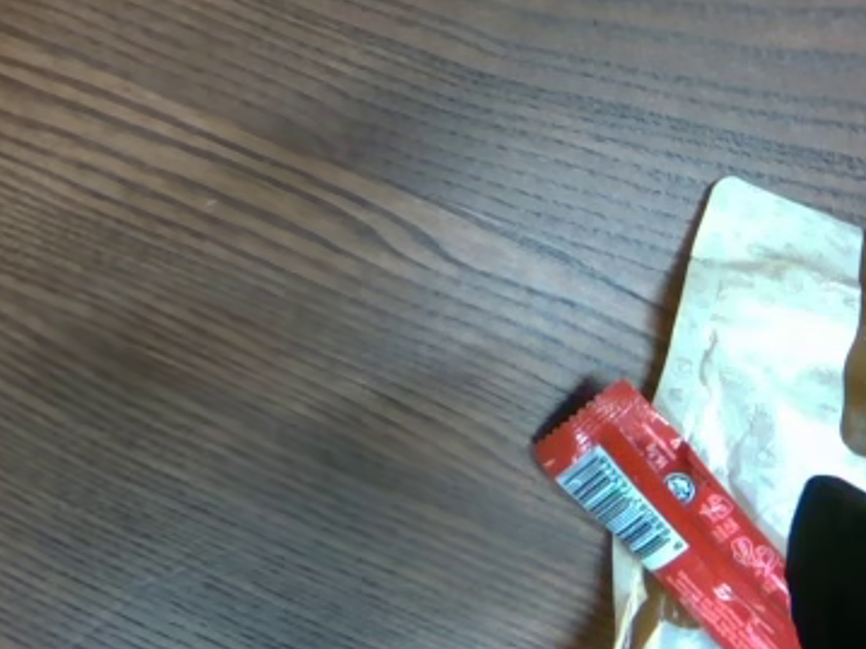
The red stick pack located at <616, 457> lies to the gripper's right.
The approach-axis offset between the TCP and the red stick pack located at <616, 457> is 9.0 cm.
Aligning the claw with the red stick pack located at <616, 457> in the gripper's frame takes 6.7 cm right and 6.9 cm down.
